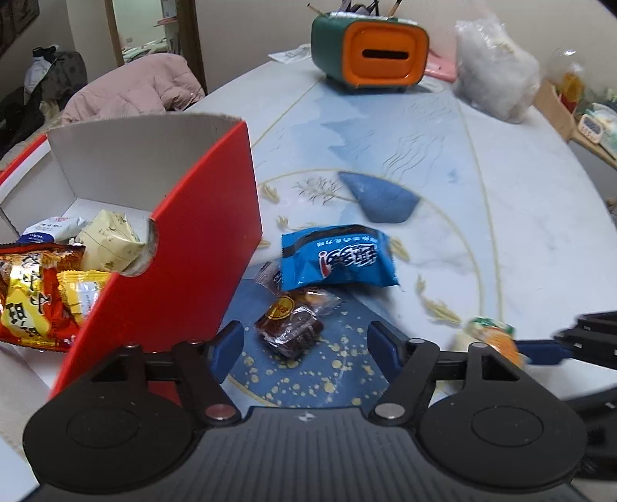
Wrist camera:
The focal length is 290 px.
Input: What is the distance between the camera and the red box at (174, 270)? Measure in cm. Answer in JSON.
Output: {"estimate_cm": 12.9}
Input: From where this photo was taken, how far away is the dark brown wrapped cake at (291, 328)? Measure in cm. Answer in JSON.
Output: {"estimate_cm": 16.7}
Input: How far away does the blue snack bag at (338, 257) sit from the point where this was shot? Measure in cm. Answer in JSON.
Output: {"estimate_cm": 18.9}
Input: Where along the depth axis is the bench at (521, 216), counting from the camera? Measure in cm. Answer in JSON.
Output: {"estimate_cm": 26.8}
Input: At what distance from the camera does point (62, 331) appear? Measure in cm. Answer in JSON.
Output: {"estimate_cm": 14.8}
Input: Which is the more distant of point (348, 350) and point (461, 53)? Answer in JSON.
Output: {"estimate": "point (461, 53)"}
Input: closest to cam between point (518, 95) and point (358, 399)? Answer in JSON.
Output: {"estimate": "point (358, 399)"}
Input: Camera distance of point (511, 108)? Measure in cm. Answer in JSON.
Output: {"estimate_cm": 42.1}
